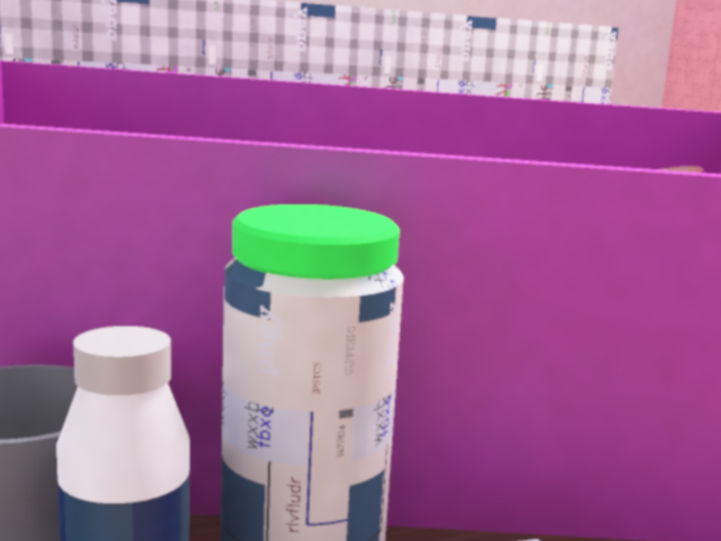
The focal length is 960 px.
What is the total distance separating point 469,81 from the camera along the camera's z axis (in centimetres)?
106.3

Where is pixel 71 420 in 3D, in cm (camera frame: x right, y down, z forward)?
(-9.3, 4.8, 31.3)

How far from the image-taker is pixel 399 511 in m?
0.435

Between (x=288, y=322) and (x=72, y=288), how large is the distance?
127 mm

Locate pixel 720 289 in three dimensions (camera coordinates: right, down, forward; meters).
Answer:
(0.154, 0.008, 0.402)

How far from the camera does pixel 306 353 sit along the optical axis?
0.336 metres

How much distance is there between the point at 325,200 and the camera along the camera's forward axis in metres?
0.401

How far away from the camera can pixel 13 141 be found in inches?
15.80

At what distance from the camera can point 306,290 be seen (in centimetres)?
33.2

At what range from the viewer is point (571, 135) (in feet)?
2.548

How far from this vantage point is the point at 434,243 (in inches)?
15.87

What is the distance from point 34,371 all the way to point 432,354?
0.166 meters

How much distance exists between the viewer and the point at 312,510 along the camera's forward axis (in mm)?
352

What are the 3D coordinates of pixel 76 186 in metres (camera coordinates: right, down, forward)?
(-0.117, -0.035, 0.405)
